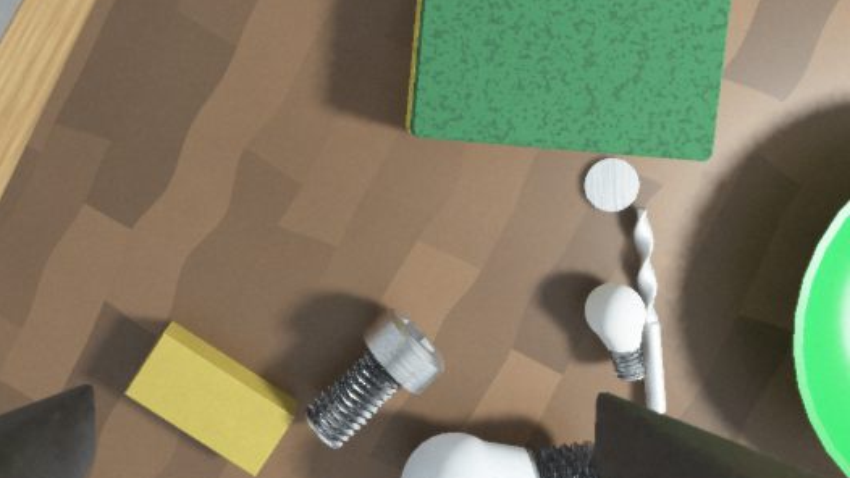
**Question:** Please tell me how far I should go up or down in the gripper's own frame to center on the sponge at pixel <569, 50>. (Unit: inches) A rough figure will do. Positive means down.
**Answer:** -3

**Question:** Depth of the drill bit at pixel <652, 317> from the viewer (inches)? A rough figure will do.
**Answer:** 12

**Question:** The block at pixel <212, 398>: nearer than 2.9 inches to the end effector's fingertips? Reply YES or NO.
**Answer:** NO.

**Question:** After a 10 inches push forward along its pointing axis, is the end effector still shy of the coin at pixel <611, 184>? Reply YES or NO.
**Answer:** NO.

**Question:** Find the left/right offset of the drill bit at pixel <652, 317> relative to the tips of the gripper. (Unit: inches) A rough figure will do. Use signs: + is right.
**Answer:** 5

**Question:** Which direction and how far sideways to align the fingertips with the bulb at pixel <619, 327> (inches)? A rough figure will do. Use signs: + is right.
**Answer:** 4

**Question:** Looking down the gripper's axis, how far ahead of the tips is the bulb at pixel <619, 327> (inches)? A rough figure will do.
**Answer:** 6

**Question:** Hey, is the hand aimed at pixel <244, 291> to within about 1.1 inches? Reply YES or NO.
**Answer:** NO.

